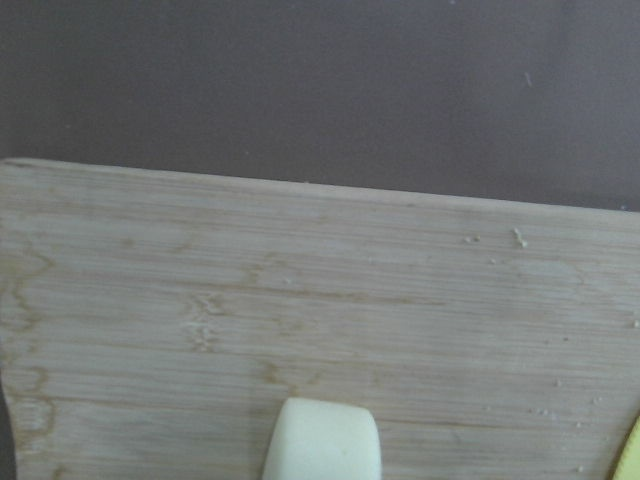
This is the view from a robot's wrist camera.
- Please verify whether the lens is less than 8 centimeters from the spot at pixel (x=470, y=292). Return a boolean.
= False
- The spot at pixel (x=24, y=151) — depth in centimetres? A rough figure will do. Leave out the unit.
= 17
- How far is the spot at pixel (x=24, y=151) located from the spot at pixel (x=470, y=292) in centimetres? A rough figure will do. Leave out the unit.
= 17
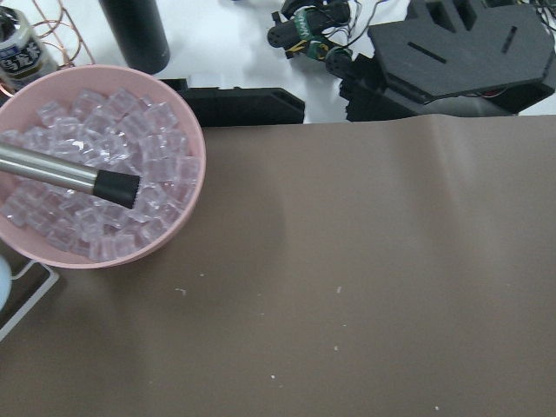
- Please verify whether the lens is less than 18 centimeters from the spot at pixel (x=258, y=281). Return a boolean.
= False
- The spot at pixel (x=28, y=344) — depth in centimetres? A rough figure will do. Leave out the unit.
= 40
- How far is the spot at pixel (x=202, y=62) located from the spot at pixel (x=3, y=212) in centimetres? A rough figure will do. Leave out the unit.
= 38
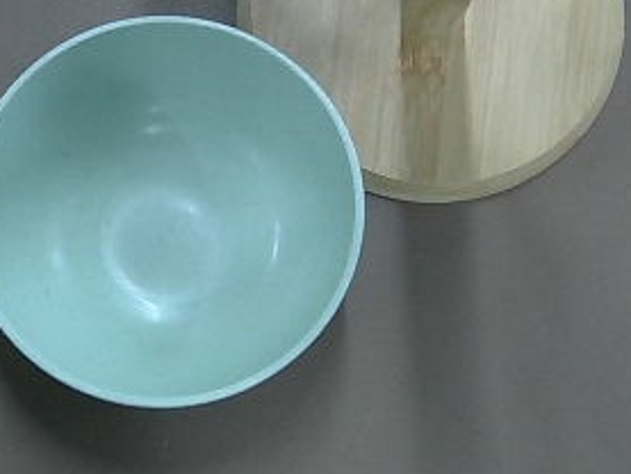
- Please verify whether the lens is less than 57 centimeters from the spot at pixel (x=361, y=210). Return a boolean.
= True
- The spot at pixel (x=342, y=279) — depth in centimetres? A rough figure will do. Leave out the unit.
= 35
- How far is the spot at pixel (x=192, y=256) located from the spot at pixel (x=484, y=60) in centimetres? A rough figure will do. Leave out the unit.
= 14
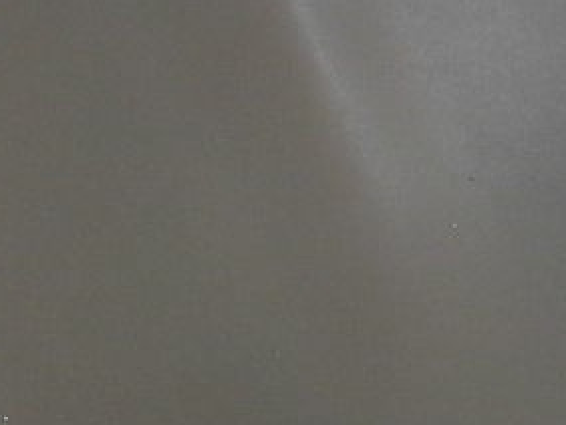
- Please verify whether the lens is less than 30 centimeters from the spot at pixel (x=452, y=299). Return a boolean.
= False
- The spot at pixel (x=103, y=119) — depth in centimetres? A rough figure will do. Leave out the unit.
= 41
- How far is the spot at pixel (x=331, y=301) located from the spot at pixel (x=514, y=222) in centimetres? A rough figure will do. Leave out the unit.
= 9
